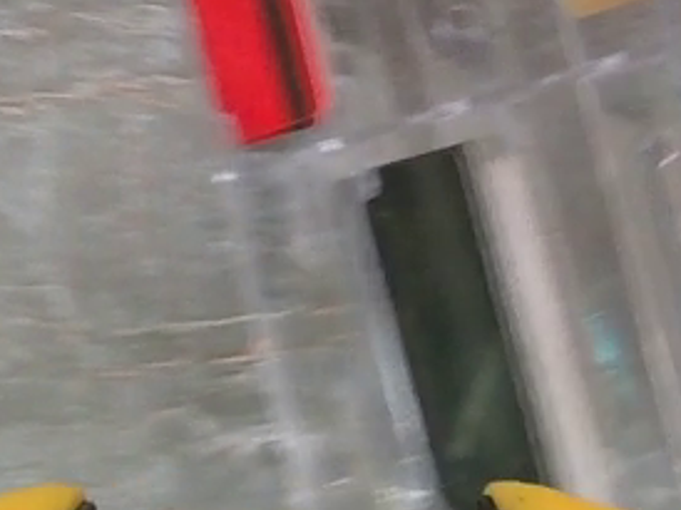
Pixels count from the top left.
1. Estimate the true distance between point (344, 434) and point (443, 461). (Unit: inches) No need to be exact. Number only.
2
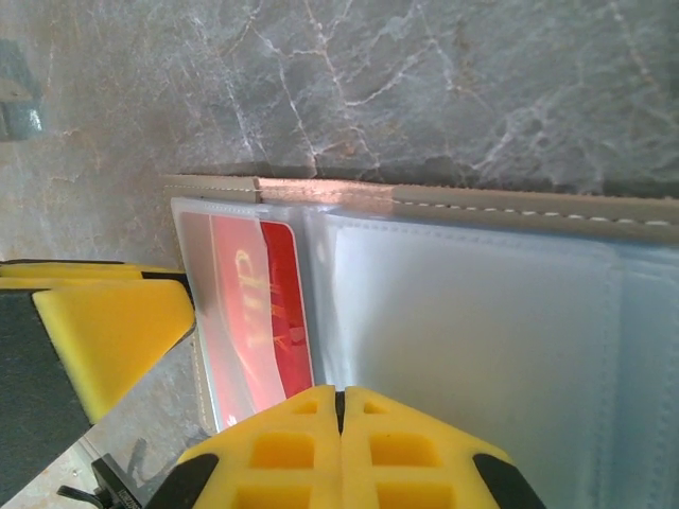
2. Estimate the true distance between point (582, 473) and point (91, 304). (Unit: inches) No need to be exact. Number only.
4
